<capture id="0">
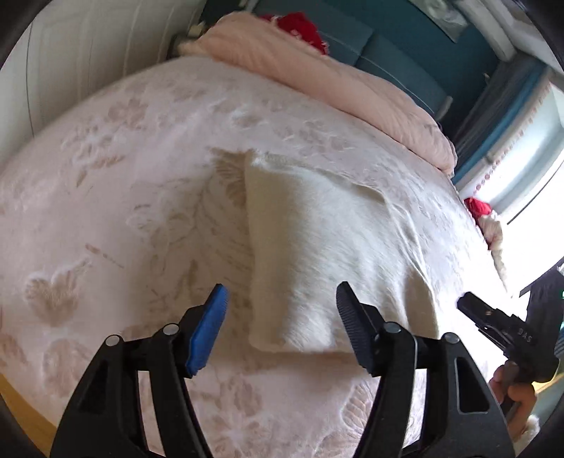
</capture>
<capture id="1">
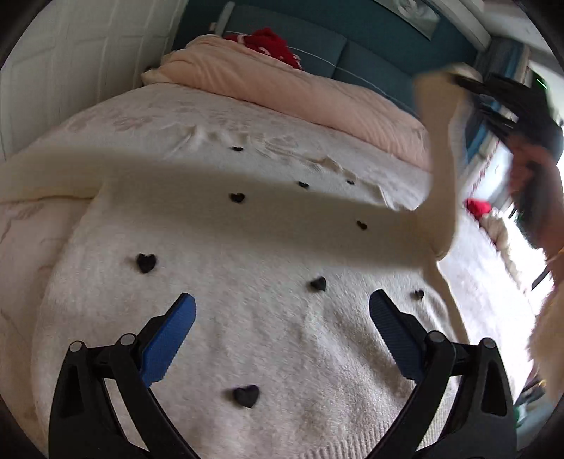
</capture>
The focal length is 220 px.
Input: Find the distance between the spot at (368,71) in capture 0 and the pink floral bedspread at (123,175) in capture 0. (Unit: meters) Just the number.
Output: 1.818
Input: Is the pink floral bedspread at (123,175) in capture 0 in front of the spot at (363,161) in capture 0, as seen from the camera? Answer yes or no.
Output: Yes.
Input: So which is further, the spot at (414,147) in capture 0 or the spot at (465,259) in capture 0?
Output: spot at (414,147) in capture 0
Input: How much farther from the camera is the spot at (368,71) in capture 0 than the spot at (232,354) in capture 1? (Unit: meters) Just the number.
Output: 1.149
